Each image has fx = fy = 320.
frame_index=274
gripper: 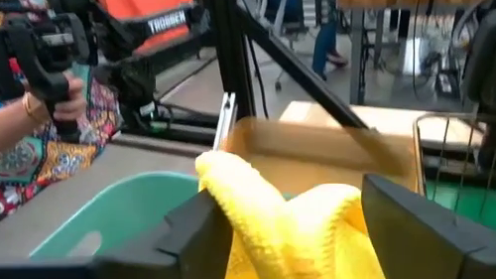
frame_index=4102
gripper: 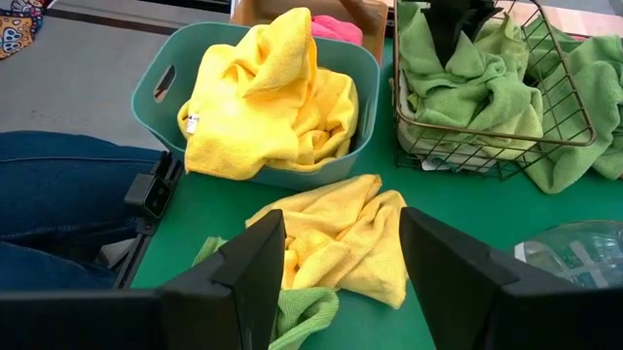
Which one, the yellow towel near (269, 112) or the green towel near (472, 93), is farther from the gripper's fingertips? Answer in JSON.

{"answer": "green towel"}

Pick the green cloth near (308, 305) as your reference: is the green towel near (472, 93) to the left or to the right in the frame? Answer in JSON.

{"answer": "right"}

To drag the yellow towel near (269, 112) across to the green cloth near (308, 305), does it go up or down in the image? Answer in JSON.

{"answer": "down"}

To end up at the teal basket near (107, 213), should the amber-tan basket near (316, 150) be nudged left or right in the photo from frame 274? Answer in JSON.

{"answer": "left"}

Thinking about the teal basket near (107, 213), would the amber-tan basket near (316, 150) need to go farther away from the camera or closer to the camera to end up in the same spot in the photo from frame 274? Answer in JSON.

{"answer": "closer"}

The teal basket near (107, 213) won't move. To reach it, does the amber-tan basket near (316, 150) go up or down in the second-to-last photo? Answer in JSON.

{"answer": "down"}

